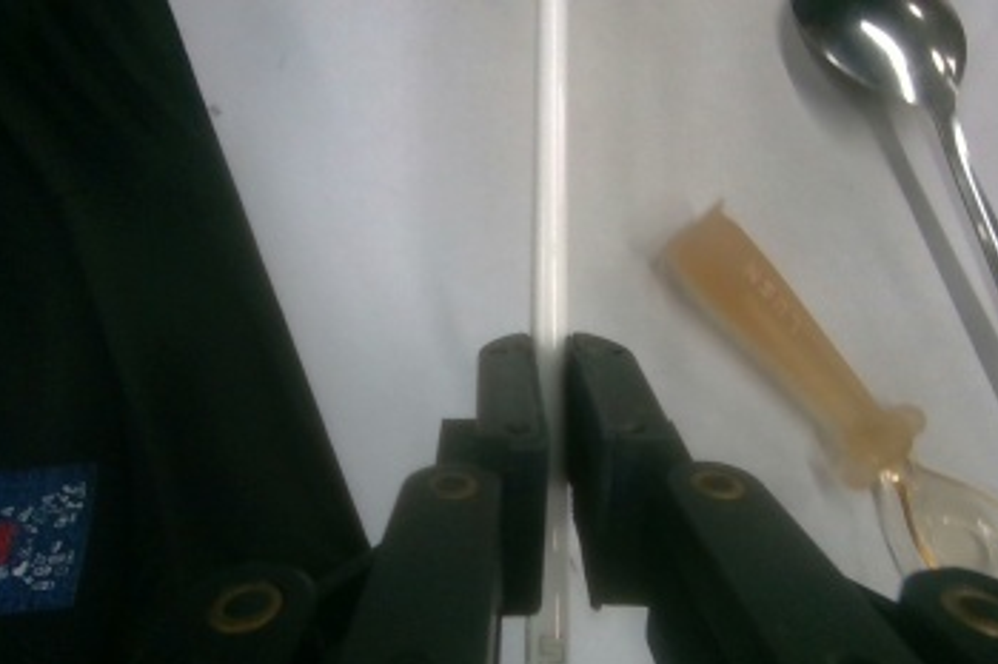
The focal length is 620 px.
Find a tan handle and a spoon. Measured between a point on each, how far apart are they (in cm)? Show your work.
Tan handle: pixel (728, 277), depth ≈ 15.0 cm
Spoon: pixel (950, 525), depth ≈ 16.2 cm
Offset across the image ≈ 9.0 cm
Depth offset = 16.2 - 15.0 = 1.2 cm
Total distance = √(offset across the image² + depth offset²) = √(9.0² + 1.2²) = 9.1 cm
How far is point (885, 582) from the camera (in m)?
0.16
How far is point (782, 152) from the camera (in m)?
0.17
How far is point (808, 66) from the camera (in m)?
0.17
